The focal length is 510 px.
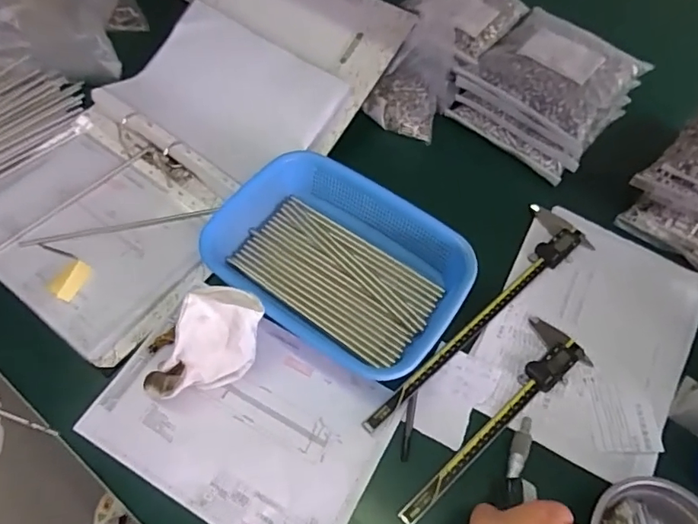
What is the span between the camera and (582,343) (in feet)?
1.99

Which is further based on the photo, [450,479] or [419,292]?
[419,292]

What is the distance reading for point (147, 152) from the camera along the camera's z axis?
700 millimetres

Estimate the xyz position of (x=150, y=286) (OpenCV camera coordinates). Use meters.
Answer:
(-0.242, 0.030, 0.619)

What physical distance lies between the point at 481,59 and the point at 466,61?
29 mm

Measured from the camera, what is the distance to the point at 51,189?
0.66 meters

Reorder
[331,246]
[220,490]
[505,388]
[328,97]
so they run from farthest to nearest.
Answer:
[328,97] → [331,246] → [505,388] → [220,490]

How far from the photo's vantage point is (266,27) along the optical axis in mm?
751

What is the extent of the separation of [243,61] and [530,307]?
0.53 metres

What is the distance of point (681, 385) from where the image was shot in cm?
57.8

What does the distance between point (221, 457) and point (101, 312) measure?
8.70 inches

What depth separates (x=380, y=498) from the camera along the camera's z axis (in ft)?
1.70

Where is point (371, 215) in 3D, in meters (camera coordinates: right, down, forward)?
(0.028, -0.058, 0.642)

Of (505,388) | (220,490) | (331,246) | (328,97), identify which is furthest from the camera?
(328,97)

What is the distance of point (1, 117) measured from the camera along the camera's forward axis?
70.7 cm

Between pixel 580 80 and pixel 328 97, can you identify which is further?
pixel 328 97

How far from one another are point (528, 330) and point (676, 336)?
173 millimetres

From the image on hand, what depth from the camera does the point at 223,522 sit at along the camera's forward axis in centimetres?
50.1

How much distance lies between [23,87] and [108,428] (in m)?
0.51

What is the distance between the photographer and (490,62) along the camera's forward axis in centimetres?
69.4

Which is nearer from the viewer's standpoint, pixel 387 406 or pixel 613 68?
pixel 387 406

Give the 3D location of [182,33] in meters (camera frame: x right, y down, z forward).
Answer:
(-0.244, -0.334, 0.745)

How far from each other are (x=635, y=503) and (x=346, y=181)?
458 mm
